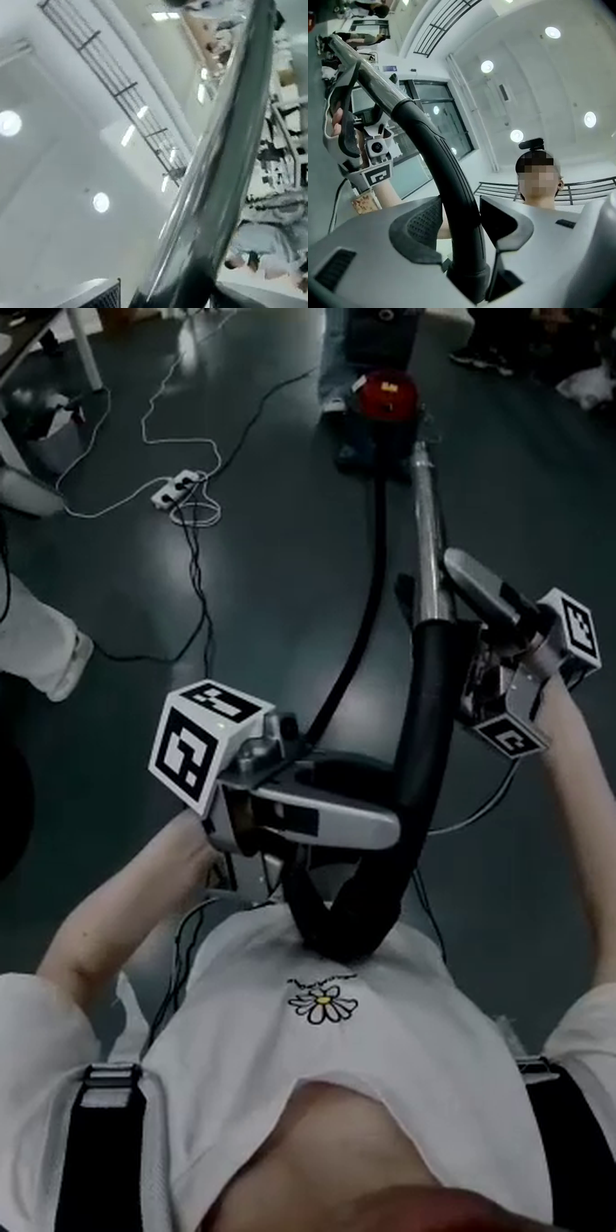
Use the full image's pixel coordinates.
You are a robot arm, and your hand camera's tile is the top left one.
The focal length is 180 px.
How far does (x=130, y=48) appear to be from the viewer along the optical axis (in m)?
3.340

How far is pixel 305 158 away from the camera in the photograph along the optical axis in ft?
4.686

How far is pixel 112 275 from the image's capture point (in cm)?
489.2

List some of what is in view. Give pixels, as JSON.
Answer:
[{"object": "chrome wand", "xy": [232, 126]}]

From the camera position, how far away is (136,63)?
3447mm

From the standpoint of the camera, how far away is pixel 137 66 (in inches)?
136.43
